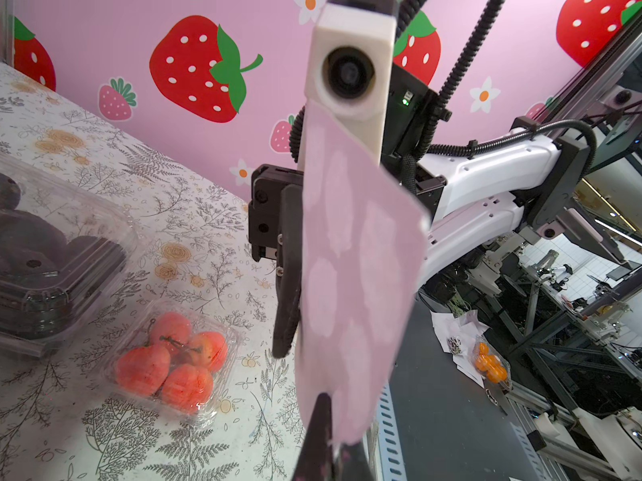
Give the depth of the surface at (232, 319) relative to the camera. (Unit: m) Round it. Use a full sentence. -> The estimated depth of the surface at (232, 319) from the camera is 0.36 meters.
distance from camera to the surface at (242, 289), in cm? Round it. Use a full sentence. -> The estimated depth of the surface at (242, 289) from the camera is 41 centimeters.
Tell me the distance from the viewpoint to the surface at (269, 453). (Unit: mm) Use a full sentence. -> Relative to the camera, the surface at (269, 453) sits at a depth of 267 millimeters.
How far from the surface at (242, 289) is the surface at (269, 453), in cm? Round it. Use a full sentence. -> Measured in 3D, the distance from the surface at (269, 453) to the surface at (242, 289) is 21 centimeters.
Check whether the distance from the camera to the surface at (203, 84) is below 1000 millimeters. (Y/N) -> Y
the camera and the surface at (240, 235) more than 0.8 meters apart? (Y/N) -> N
